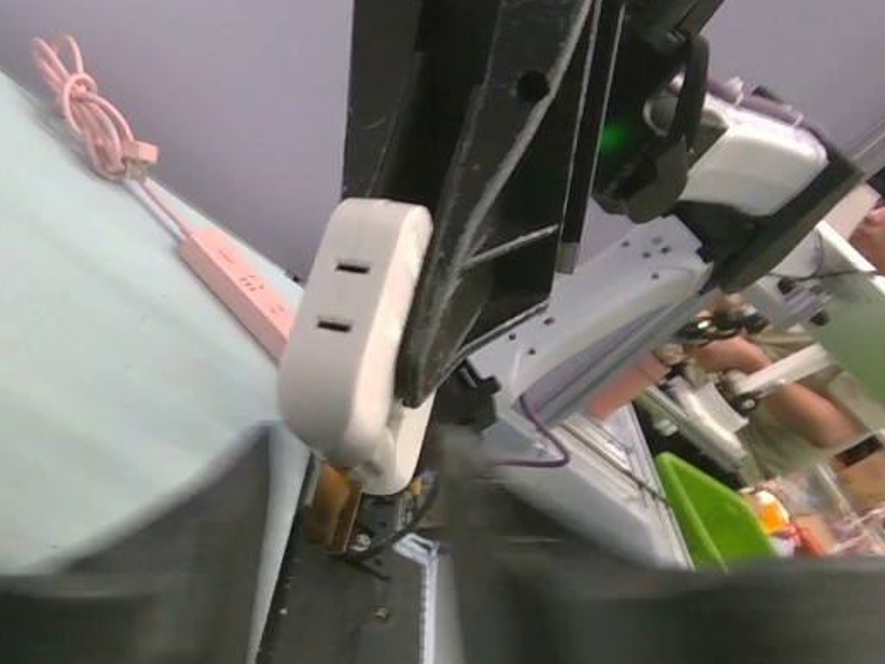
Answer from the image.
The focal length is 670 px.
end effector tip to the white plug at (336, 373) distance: 2.9 cm.
